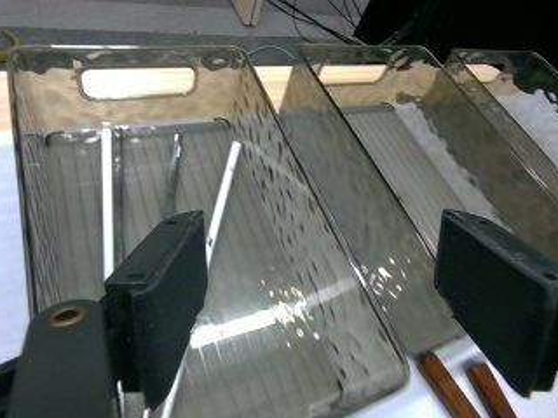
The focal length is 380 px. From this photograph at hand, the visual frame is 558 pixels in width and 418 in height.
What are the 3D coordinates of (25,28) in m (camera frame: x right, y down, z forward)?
(-0.866, -0.617, 1.317)

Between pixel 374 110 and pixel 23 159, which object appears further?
pixel 374 110

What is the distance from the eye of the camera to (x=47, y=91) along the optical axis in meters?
0.271

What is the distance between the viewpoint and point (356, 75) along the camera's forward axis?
382 millimetres

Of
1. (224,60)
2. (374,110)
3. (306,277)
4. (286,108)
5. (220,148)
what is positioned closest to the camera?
(306,277)

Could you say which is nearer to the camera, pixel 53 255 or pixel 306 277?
pixel 53 255

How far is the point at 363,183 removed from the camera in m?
0.273

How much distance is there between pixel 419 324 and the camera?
248 mm

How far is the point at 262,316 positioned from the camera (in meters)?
0.257

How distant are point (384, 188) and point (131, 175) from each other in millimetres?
189

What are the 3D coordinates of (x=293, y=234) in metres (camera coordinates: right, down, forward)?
(0.011, 0.018, 0.269)

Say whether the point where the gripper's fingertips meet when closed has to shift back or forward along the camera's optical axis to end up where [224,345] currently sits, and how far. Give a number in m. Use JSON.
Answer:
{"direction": "forward", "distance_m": 0.127}

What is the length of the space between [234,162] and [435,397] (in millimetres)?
231

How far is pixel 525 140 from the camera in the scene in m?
0.339

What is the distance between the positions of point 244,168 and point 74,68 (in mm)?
142

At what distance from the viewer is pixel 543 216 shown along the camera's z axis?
0.994 feet

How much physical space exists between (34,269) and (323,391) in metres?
0.178

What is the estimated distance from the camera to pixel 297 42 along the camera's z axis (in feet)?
5.646

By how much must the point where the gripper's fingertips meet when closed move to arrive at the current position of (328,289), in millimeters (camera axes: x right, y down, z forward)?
(18, 43, 124)

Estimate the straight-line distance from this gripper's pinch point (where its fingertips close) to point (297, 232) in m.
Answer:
0.150

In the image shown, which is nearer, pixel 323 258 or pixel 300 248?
pixel 323 258

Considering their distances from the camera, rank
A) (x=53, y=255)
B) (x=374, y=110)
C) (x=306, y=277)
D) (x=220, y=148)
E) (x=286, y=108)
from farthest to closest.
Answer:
(x=374, y=110) > (x=286, y=108) > (x=220, y=148) > (x=306, y=277) > (x=53, y=255)

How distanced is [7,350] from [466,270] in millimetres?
239

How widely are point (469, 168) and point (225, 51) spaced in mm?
249

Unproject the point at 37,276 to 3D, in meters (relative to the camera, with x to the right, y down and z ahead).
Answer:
(-0.108, 0.030, 0.172)

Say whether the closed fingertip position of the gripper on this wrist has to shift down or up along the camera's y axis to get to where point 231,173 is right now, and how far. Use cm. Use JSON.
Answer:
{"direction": "up", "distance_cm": 3.7}

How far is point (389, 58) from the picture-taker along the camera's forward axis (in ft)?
1.237
